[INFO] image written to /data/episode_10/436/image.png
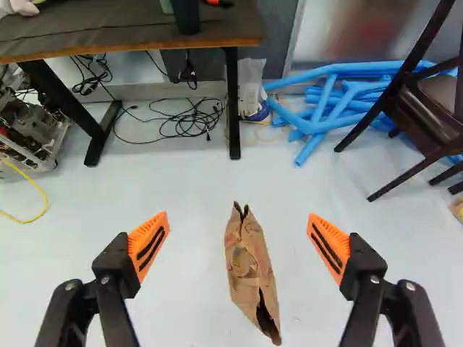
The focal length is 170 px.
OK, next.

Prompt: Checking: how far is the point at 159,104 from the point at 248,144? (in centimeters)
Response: 79 centimetres

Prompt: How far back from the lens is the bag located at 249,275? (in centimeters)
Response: 52 centimetres

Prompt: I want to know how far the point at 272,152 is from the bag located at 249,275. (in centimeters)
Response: 76 centimetres

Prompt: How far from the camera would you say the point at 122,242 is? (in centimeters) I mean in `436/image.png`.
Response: 13 centimetres

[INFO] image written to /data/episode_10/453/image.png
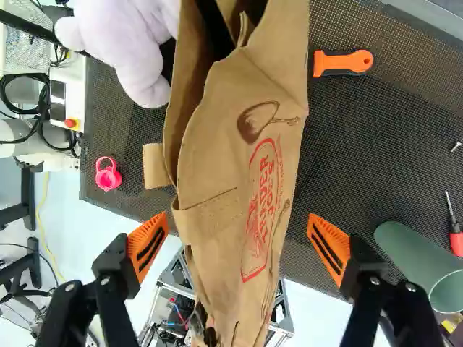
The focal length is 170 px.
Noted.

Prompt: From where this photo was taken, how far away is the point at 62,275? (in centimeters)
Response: 148 centimetres

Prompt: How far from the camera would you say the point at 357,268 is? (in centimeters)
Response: 11 centimetres

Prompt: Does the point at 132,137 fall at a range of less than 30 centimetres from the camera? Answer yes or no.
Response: no

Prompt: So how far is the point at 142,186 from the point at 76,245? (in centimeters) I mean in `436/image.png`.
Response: 41 centimetres

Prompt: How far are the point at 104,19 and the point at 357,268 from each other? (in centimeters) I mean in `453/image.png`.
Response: 40 centimetres

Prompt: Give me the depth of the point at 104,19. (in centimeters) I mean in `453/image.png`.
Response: 23 centimetres

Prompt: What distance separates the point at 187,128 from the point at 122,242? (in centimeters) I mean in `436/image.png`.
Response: 118 centimetres

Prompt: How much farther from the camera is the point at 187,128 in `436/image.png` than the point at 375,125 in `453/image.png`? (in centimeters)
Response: 85 centimetres

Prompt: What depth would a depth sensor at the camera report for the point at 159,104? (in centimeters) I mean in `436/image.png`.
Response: 133 centimetres

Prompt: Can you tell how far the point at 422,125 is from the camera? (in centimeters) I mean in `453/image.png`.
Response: 34 centimetres

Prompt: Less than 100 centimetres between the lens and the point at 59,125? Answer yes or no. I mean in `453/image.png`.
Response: yes

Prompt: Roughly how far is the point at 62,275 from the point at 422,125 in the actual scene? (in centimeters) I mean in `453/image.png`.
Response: 243 centimetres

